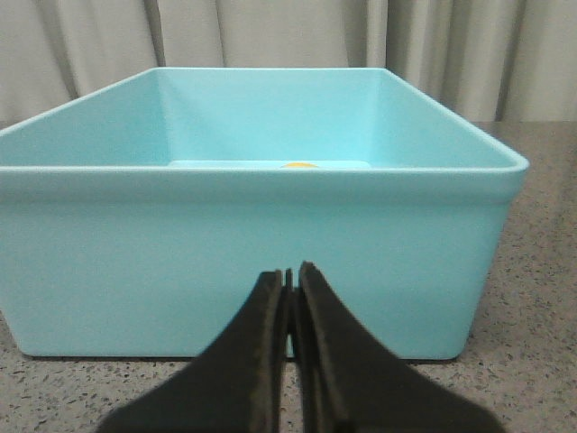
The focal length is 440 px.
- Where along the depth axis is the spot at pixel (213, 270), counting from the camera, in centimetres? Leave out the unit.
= 18.9
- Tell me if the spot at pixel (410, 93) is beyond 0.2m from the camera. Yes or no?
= Yes.
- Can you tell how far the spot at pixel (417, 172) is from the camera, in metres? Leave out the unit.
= 0.165
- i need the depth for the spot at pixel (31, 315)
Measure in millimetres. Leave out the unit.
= 201
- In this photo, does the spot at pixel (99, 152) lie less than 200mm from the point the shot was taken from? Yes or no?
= No.
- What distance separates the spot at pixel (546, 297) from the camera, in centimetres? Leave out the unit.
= 26.1
